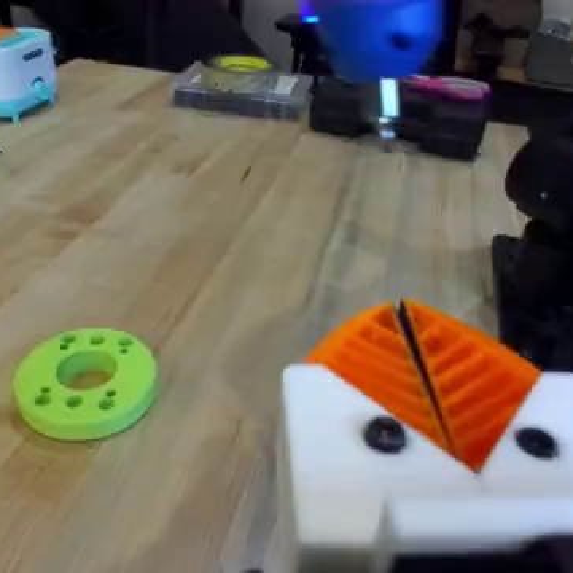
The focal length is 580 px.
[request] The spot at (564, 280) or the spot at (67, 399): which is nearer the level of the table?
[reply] It's the spot at (67, 399).
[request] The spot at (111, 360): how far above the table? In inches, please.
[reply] It's 0.6 inches up.
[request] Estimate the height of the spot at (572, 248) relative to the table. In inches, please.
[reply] Its height is 3.1 inches.
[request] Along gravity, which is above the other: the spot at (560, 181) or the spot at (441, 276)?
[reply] It's the spot at (560, 181).
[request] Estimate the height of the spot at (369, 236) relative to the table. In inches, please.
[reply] It's 0.0 inches up.
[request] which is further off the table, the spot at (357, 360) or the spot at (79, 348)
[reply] The spot at (357, 360) is higher.
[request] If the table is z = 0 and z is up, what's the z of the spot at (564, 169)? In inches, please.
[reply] Its height is 5.4 inches.
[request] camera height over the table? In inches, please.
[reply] The camera is at 11.3 inches.
